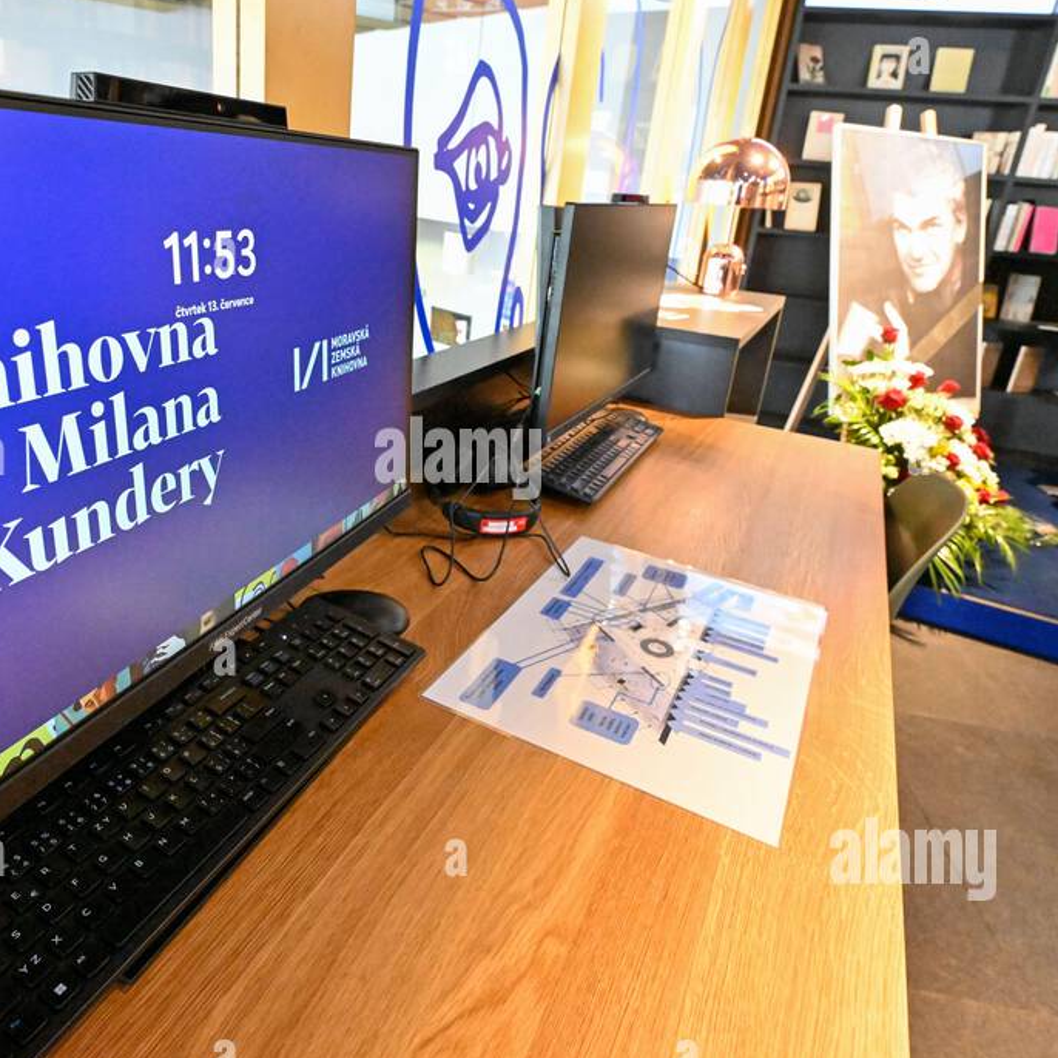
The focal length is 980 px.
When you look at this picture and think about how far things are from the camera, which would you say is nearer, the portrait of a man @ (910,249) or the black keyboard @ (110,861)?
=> black keyboard
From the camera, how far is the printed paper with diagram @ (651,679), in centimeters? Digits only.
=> 81.7
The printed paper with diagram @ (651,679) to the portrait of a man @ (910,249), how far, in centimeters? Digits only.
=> 239.1
